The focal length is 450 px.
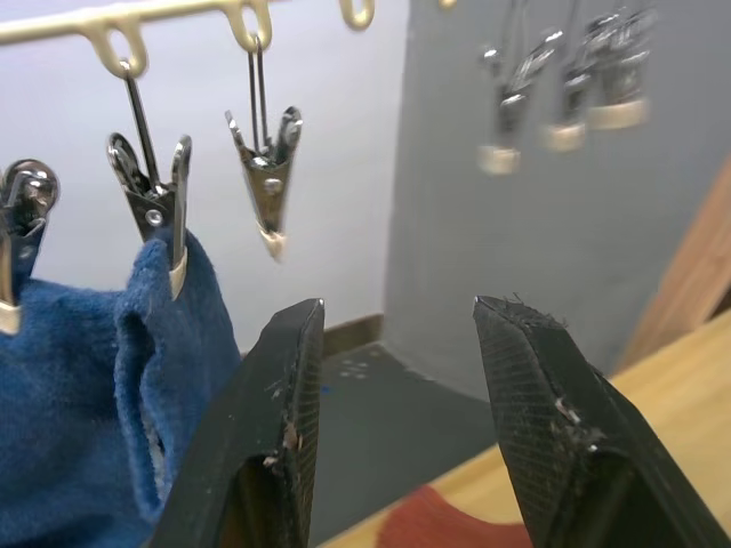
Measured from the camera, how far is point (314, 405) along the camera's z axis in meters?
0.077

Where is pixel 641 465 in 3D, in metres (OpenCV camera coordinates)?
(0.038, 0.026, 0.058)

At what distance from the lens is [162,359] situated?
0.141m

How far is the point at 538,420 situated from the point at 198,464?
0.051 meters

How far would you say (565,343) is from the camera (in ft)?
0.244

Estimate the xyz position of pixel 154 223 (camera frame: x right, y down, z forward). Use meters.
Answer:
(-0.074, -0.017, 0.165)

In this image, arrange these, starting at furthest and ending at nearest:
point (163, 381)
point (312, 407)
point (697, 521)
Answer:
1. point (163, 381)
2. point (312, 407)
3. point (697, 521)

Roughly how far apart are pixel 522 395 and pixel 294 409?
0.039 metres

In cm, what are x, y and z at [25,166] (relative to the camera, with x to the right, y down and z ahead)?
(-12.6, -4.0, 17.0)

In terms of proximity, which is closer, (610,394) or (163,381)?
(610,394)

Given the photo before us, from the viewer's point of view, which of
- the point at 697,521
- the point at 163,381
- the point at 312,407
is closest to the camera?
the point at 697,521

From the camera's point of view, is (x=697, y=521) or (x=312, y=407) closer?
(x=697, y=521)

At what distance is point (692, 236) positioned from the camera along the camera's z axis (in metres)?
0.405

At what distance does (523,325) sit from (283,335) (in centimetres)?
4.3

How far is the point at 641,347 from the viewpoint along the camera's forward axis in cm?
45.7

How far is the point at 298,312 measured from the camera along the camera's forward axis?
89 mm

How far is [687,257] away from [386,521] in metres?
0.368

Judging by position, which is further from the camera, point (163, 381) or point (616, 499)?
point (163, 381)

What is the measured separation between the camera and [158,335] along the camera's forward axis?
0.460ft

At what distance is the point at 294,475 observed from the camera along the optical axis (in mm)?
62

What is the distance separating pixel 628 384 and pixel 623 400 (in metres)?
0.346

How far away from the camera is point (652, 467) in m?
0.058
